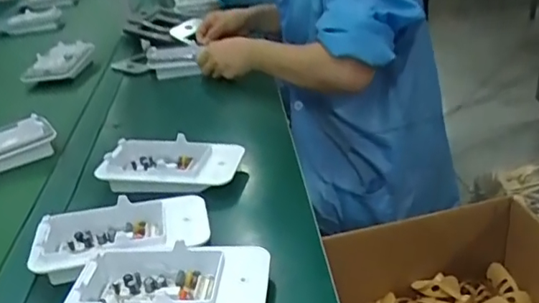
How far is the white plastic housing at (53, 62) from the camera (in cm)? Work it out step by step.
Edge pixels: (20, 79), (95, 46)
True size ≈ 17.4 cm
Size in the image = √((95 − 20)² + (79 − 46)²) = 82 px
Focal length ≈ 540 px
Distance from the camera = focal length × true size ÷ size in the image = 540 × 17.4 ÷ 82 = 114.6 cm
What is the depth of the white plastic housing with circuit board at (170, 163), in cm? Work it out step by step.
Edge pixels: (101, 161), (240, 163)
True size ≈ 17.9 cm
Size in the image = √((240 − 101)² + (163 − 161)²) = 139 px
Distance from the camera = focal length × true size ÷ size in the image = 540 × 17.9 ÷ 139 = 69.5 cm
